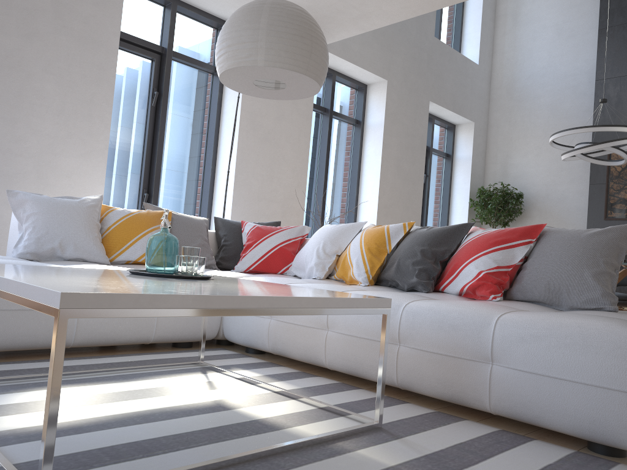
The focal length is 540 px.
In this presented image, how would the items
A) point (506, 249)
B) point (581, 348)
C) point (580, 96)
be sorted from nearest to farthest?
point (581, 348) < point (506, 249) < point (580, 96)

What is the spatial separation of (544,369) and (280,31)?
1.87 meters

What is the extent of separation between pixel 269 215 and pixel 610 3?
19.0ft

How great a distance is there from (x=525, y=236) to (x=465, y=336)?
89 centimetres

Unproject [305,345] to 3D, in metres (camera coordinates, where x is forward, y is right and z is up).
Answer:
(2.63, -0.04, -0.54)

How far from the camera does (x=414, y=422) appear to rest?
1915 millimetres

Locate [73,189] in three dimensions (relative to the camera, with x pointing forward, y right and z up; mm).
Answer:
(4320, -1912, 363)

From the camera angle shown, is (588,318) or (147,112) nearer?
(588,318)

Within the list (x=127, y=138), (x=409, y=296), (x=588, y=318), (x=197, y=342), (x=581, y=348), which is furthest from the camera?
(x=127, y=138)

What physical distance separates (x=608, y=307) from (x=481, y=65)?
739 cm

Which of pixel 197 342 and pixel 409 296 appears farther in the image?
pixel 197 342

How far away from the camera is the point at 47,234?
3.07m

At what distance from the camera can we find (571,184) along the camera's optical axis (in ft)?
26.3

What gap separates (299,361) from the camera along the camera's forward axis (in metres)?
2.95

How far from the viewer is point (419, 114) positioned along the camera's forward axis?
7651 millimetres

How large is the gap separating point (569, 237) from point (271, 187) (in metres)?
3.65

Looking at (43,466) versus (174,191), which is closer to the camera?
(43,466)

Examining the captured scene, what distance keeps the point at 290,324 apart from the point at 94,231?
1.39 m

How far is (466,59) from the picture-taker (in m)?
8.53

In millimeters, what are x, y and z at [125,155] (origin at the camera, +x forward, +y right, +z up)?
(5104, -1770, 745)

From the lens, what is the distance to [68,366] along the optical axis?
7.63ft

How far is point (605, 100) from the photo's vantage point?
18.7 feet

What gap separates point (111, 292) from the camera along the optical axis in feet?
3.85
